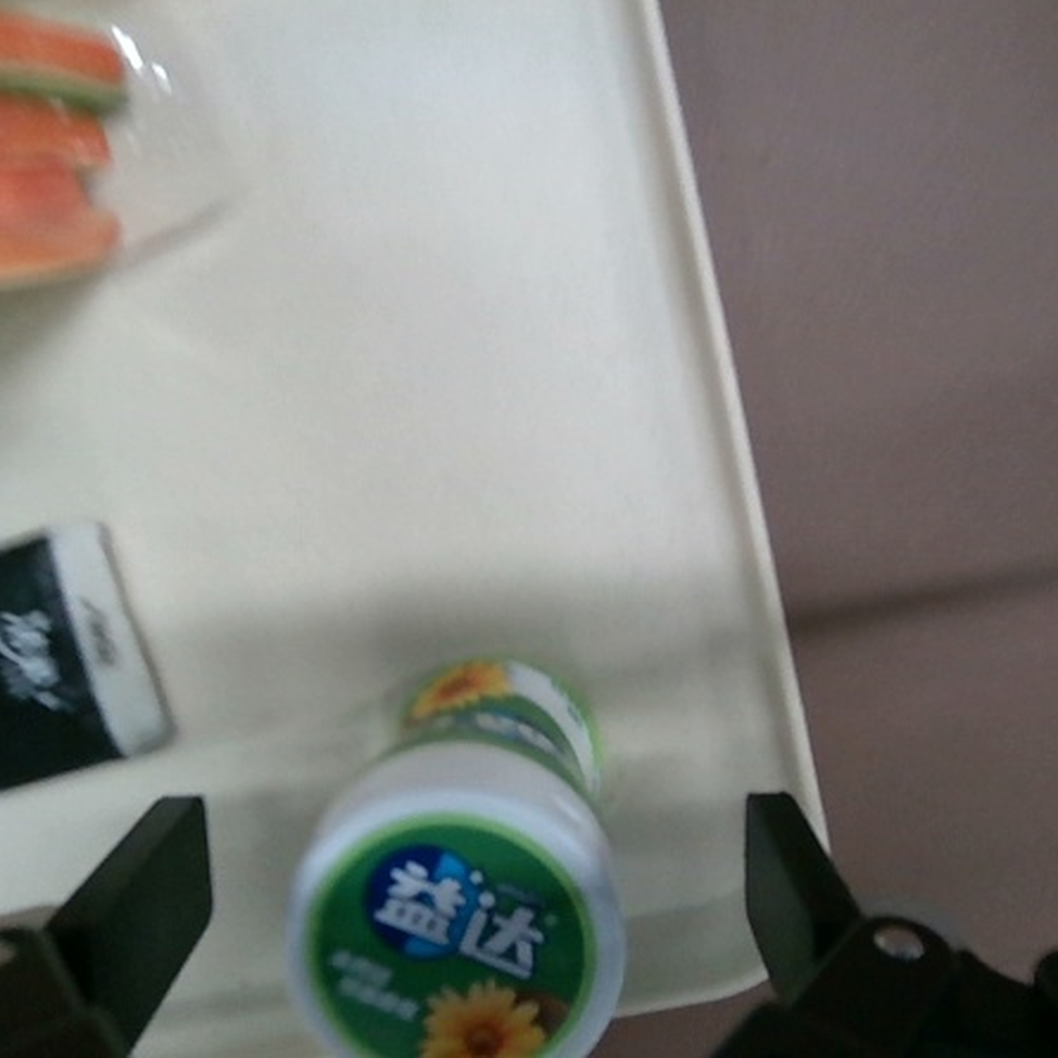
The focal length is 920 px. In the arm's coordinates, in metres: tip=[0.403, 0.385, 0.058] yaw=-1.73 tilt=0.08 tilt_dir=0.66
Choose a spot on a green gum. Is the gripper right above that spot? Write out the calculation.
Green gum: at (457, 907)
Where the gripper would land: (485, 803)
Offset right in the picture ≈ -0.003 m
Offset up in the picture ≈ -0.010 m
Picture right, in the arm's axes = (cos(yaw), sin(yaw)) = (cos(-1.73), sin(-1.73)) = (-0.159, -0.987)
Picture up, in the arm's axes = (-sin(yaw), cos(yaw)) = (0.987, -0.159)
Move = offset right × picture right + offset up × picture up = -0.003 × (-0.159, -0.987) + (-0.010) × (0.987, -0.159) = (-0.009, 0.005) m
Goal = tip + move = (0.403, 0.385) + (-0.009, 0.005) = (0.394, 0.390) m
Distance to move = √((-0.009)² + 0.005²) = 0.010 m
Lined up (within 0.02 m)? 0.010 < 0.02, so yes
